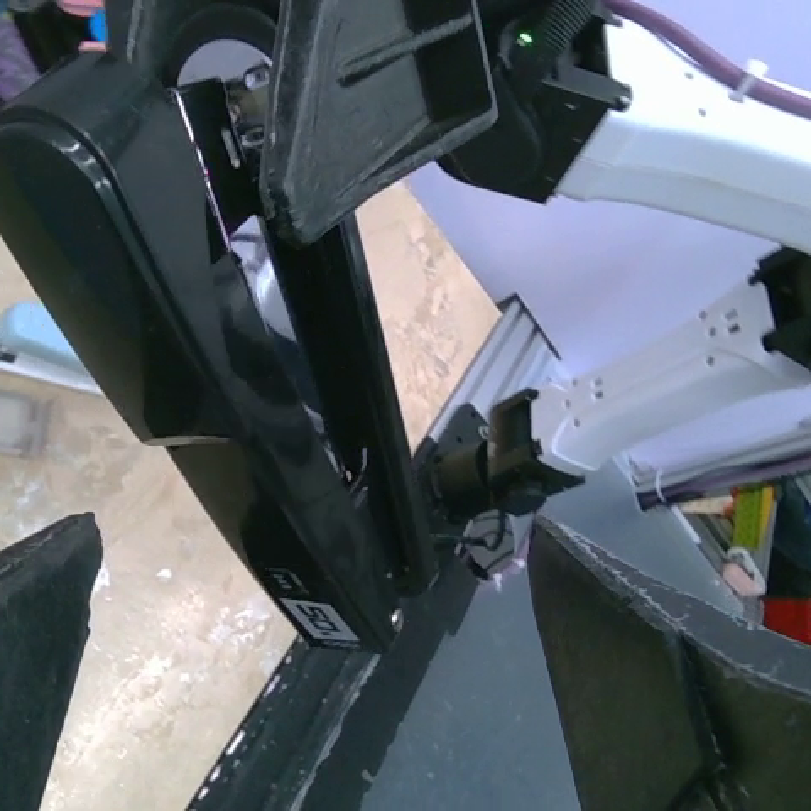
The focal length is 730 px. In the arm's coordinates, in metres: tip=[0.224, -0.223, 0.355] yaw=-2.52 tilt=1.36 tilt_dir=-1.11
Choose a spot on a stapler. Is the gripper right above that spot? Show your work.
Stapler: at (200, 353)
Where the gripper would land: (297, 537)
Gap right in the picture ≈ -0.039 m
Gap up in the picture ≈ 0.018 m
Picture right, in the arm's axes = (cos(yaw), sin(yaw)) = (cos(-2.52), sin(-2.52)) = (-0.813, -0.582)
Picture up, in the arm's axes = (-sin(yaw), cos(yaw)) = (0.582, -0.813)
Move = gap right × picture right + gap up × picture up = -0.039 × (-0.813, -0.582) + 0.018 × (0.582, -0.813) = (0.042, 0.008) m
New position = tip + move = (0.224, -0.223) + (0.042, 0.008) = (0.266, -0.215) m
Distance to move = √(0.042² + 0.008²) = 0.043 m
Lined up (within 0.02 m)? 0.043 ≥ 0.02, so no
